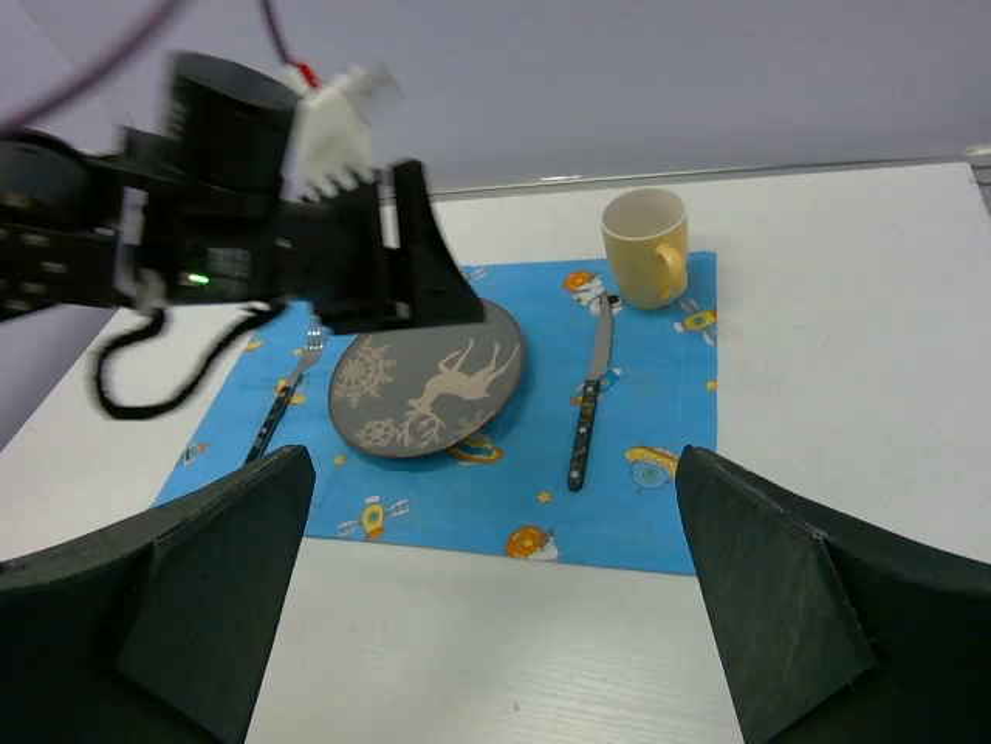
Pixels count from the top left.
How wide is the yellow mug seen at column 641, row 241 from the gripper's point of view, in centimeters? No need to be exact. about 7 cm
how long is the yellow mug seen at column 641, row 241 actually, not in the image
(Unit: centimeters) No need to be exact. about 11 cm
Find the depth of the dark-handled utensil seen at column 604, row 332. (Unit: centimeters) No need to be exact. about 62 cm
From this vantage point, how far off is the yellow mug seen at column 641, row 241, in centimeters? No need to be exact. about 54 cm
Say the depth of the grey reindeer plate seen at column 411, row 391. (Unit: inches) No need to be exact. about 25 in
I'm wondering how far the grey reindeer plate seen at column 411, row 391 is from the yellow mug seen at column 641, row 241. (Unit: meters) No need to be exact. about 0.27 m
